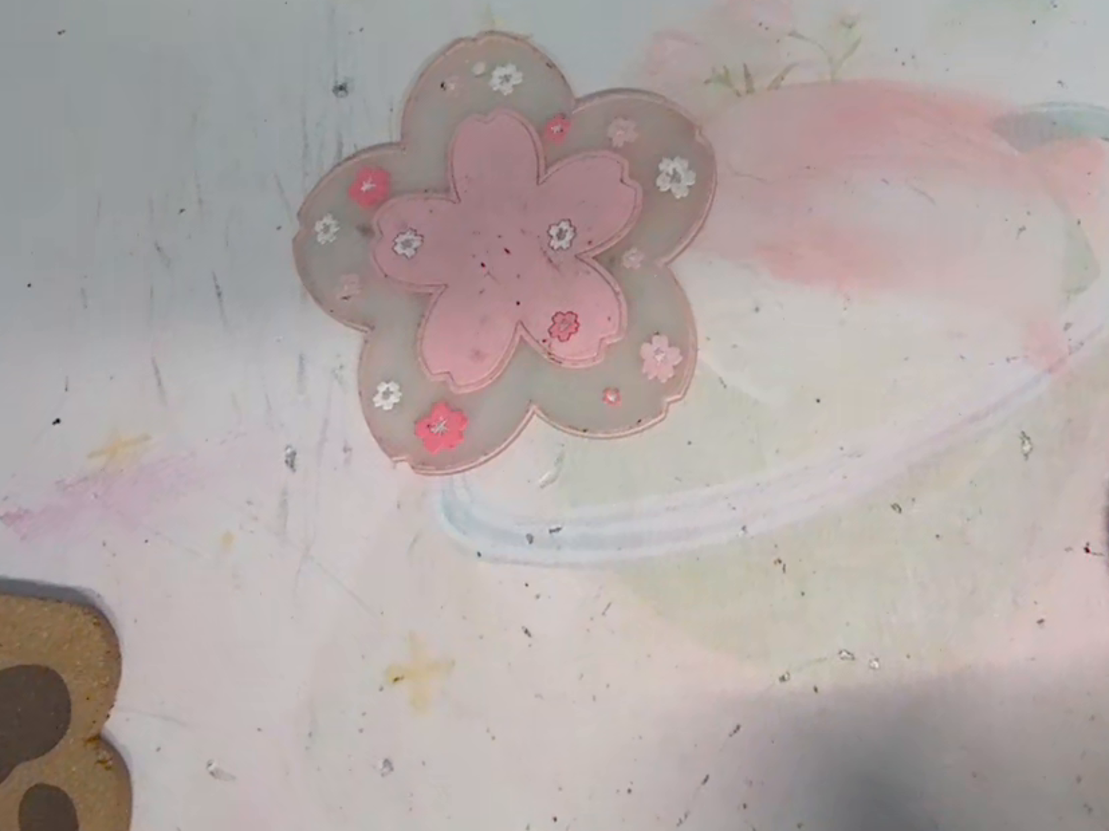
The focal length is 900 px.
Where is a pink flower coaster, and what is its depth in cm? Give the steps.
Location: (491, 239)
Edges: (307, 288), (711, 199)
Size in the image = √((711 - 307)² + (288 - 199)²) = 414 px
Actual size ≈ 14.9 cm
Distance from the camera = focal length · actual size / size in the image = 900 · 14.9 / 414 = 32.4 cm
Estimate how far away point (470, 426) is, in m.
0.314
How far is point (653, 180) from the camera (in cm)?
32.6
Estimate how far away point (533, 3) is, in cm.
34.5
